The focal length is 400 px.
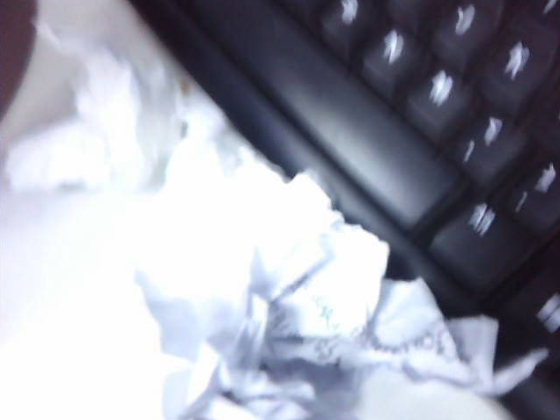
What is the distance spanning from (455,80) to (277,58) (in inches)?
2.19

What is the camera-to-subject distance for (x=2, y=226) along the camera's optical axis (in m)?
0.16

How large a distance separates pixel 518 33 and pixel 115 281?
153 mm

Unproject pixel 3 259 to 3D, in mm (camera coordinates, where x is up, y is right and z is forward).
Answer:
(-19, -107, 157)

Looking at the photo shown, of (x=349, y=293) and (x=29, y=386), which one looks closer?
(x=349, y=293)

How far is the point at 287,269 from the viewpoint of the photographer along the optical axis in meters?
0.12

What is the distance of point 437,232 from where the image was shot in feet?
0.37

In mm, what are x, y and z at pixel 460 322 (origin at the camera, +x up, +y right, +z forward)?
(-32, 51, 113)

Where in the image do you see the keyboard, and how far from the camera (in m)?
(422, 114), 0.118 m

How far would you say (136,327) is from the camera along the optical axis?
0.14 meters

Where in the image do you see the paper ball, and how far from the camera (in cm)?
(298, 325), 11.7 cm

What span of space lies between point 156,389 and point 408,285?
0.298ft

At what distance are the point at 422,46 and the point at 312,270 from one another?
0.07m

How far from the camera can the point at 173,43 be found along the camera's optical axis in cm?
15.2

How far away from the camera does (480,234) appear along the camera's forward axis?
110mm

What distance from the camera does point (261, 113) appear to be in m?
0.13

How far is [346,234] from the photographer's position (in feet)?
0.40

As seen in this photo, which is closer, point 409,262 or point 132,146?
point 409,262
